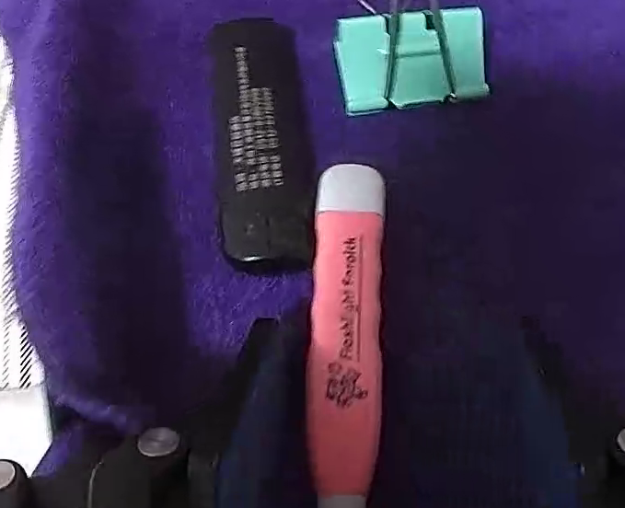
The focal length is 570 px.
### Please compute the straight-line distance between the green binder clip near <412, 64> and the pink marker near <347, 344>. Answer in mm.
~80 millimetres.

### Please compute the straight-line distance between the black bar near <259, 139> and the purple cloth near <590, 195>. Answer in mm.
~92 millimetres.

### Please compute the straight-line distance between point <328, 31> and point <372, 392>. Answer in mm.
~111 millimetres.

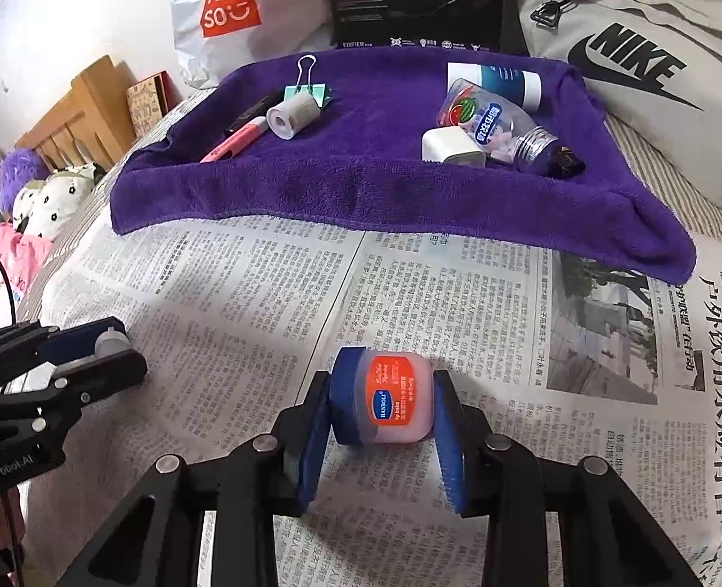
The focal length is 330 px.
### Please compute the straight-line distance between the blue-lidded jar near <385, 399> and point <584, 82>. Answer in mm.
~307 millimetres.

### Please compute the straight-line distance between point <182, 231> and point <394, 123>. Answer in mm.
~171 millimetres.

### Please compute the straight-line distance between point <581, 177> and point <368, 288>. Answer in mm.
~152 millimetres.

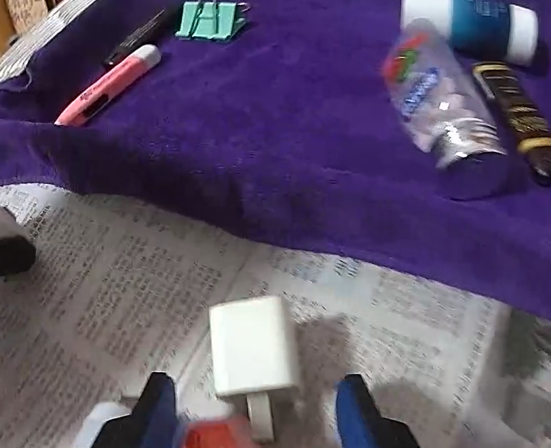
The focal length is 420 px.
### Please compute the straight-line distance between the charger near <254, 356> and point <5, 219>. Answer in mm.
~139 millimetres.

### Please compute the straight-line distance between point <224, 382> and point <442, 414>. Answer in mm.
~74 millimetres.

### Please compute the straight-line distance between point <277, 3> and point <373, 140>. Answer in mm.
~152 millimetres.

